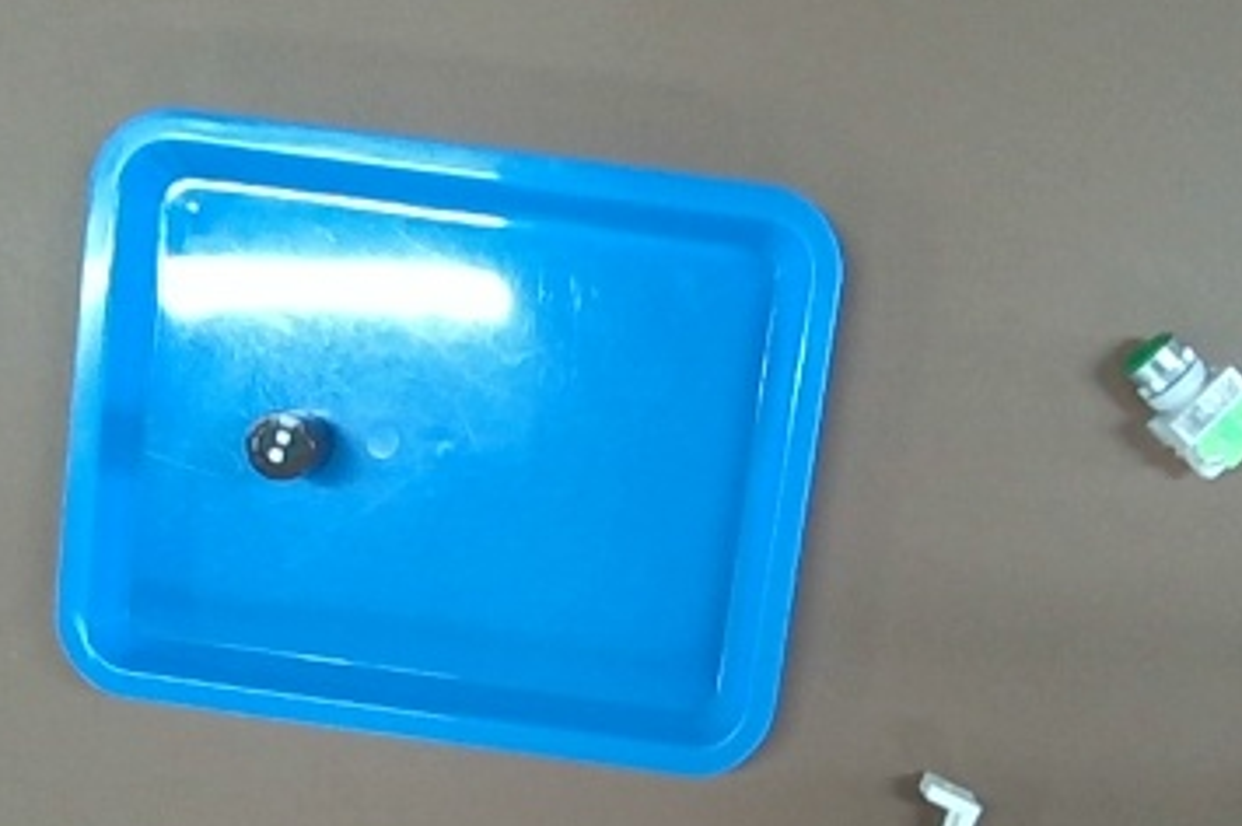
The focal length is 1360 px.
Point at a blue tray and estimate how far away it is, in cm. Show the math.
Position in the image: (551, 365)
Endpoints: (75, 390), (806, 491)
Apparent size = √((806 - 75)² + (491 - 390)²) = 738 px
True size ≈ 33.0 cm
Depth = focal length · true size / apparent size = 1360 · 33.0 / 738 = 60.8 cm
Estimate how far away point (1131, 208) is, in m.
0.607
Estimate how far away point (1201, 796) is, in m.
0.645
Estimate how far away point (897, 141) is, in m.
0.606
